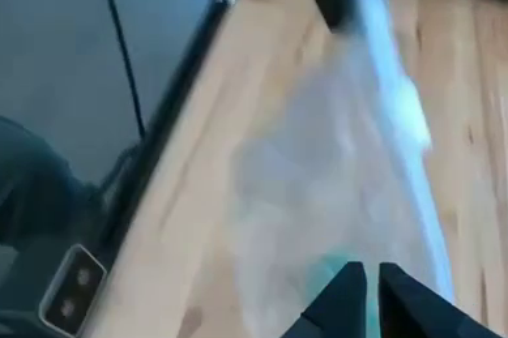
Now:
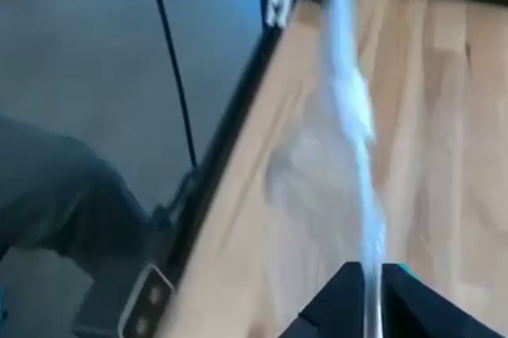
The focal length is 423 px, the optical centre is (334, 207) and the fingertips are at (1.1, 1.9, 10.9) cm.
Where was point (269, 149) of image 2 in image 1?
[213, 129]
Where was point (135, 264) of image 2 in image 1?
[61, 244]
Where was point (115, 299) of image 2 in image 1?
[38, 280]
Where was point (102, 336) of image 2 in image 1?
[20, 318]
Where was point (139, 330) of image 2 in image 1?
[65, 312]
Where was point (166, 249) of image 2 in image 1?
[98, 230]
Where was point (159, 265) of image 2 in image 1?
[88, 245]
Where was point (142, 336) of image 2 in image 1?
[70, 318]
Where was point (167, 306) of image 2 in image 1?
[100, 288]
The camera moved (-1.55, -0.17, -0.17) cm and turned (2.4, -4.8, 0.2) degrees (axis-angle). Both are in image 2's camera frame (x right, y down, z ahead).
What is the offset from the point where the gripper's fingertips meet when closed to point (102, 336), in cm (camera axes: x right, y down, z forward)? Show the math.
In image 1: (20, 318)
Lens distortion: small
With the camera's turn undone = (20, 318) rotated by (-2.4, 4.8, -0.2) degrees = (69, 331)
Shift in x = 69 - 102 = -33 px
Pixels from centre = 69 - 334 = -265 px
Depth = (focal length * move right - pixels from centre * move ahead) / shift = (423 * (-1.55) - (-265) * (-0.17)) / (-33) = (-655.65 - 45.05) / (-33) = -700.7 / (-33) = 21.2 cm
Right of the camera = (x - centre x) * depth / focal length = (102 - 334) * 21.2 / 423 = -11.6 cm
Down from the camera = (y - centre y) * depth / focal length = (336 - 207) * 21.2 / 423 = 6.5 cm
Offset = (right, down, depth) - fingertips = (-11.6, 6.5, 21.2) - (1.1, 1.9, 10.9) = (-12.7, 4.6, 10.3) cm
Would closing now pinch that exact spot? no
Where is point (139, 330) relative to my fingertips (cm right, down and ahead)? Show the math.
In image 1: (65, 312)
Lens distortion: small
With the camera's turn undone = (65, 312) rotated by (-2.4, 4.8, -0.2) degrees = (110, 326)
Shift in x = 110 - 139 = -29 px
Pixels from centre = 110 - 334 = -224 px
Depth = (focal length * move right - pixels from centre * move ahead) / shift = (423 * (-1.55) - (-224) * (-0.17)) / (-29) = (-655.65 - 38.08) / (-29) = -693.73 / (-29) = 23.9 cm
Right of the camera = (x - centre x) * depth / focal length = (139 - 334) * 23.9 / 423 = -11.0 cm
Down from the camera = (y - centre y) * depth / focal length = (330 - 207) * 23.9 / 423 = 6.9 cm
Offset = (right, down, depth) - fingertips = (-11.0, 6.9, 23.9) - (1.1, 1.9, 10.9) = (-12.1, 5.0, 13.0) cm
Would closing now pinch that exact spot? no
